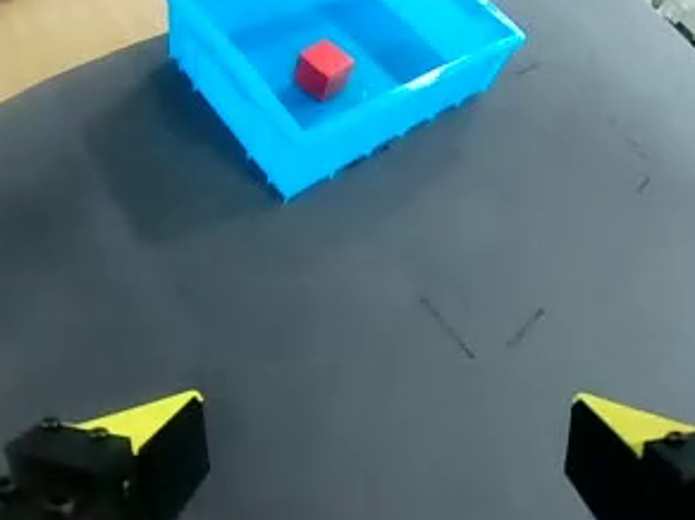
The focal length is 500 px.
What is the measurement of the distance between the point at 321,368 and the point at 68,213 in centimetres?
18.3

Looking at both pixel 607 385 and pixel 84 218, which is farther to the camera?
pixel 607 385

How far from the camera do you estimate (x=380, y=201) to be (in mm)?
336

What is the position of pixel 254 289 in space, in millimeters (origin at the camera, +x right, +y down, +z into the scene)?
(-54, 18, 291)

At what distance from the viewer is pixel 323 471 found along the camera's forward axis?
0.838ft

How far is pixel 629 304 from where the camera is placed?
349 mm

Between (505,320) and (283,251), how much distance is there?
150mm

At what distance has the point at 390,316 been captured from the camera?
30.3 centimetres

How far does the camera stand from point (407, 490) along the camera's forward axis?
0.853 ft

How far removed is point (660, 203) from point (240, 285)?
38.5 cm

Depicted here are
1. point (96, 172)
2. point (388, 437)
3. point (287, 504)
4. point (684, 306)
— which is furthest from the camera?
point (684, 306)

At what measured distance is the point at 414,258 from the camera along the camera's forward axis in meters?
0.324

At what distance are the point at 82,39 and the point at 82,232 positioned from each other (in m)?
1.266

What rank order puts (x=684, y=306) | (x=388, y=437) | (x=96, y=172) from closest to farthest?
(x=388, y=437) < (x=96, y=172) < (x=684, y=306)

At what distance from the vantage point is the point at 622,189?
40.3cm

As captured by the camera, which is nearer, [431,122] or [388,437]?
[388,437]

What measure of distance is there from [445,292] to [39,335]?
0.251m

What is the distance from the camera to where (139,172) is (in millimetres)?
305

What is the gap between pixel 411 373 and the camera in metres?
0.290

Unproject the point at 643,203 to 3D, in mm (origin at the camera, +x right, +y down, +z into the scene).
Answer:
(272, -48, 403)

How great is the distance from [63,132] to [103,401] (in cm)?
18.6

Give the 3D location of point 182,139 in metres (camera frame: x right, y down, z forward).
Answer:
(-0.113, -0.080, 0.322)

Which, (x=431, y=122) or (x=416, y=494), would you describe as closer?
(x=416, y=494)
